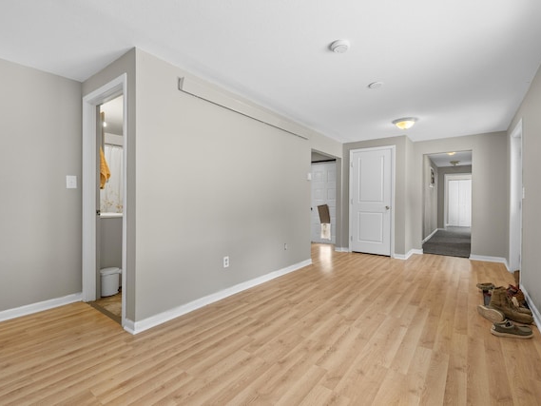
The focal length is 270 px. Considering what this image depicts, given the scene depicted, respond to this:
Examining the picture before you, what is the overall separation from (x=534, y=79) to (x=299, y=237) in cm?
336

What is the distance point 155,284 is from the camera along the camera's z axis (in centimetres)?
247

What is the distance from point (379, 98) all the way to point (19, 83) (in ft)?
12.5

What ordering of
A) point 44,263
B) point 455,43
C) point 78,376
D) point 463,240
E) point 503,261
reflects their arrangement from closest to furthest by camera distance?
point 78,376 < point 455,43 < point 44,263 < point 503,261 < point 463,240

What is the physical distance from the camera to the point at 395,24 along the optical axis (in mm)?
1979

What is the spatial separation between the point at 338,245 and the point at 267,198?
287 centimetres

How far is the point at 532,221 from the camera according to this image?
2.65m

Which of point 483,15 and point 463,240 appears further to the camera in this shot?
point 463,240

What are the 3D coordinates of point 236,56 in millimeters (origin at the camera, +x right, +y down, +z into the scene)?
(-305, -1321, 2490)

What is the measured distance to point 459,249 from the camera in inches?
243

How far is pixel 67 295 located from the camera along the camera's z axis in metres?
2.93

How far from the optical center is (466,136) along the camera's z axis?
5202 mm

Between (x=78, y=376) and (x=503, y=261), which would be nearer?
(x=78, y=376)

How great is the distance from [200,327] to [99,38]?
251 centimetres

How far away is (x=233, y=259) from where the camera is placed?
326 cm

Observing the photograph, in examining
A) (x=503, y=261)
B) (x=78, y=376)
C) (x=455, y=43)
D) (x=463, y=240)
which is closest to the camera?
(x=78, y=376)

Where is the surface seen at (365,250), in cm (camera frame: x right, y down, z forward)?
(199, 99, 565)

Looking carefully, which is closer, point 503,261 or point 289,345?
point 289,345

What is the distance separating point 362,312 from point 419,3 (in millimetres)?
2575

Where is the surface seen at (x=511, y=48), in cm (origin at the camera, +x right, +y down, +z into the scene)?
(202, -129, 224)

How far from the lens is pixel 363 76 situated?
9.22ft

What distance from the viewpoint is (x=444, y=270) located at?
4.34 m

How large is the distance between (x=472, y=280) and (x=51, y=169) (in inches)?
209
